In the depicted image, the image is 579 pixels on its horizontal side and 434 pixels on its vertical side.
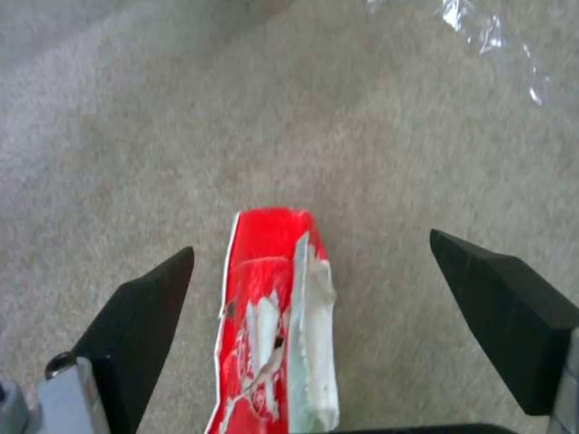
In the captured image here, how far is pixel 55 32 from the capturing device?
36.0cm

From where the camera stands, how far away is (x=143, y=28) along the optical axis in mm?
359

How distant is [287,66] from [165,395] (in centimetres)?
26.3

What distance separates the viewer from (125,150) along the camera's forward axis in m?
0.289

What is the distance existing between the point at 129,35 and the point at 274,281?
31.3cm

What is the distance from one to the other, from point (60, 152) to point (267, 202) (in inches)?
8.38

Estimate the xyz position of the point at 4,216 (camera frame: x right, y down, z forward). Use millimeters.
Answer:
(-256, 2, 264)

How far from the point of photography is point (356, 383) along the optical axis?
206 millimetres

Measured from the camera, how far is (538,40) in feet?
1.088

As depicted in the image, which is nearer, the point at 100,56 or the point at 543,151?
the point at 543,151

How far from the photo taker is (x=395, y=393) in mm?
202

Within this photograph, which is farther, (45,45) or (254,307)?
(45,45)

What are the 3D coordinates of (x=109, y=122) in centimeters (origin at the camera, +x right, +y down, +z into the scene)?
(-18.5, -7.0, 30.3)

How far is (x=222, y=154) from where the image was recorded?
28.3 centimetres

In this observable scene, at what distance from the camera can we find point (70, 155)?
0.288 meters

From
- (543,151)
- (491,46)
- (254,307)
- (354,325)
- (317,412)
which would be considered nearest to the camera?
(317,412)

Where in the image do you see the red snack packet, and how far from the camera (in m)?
(274, 326), 0.176 m
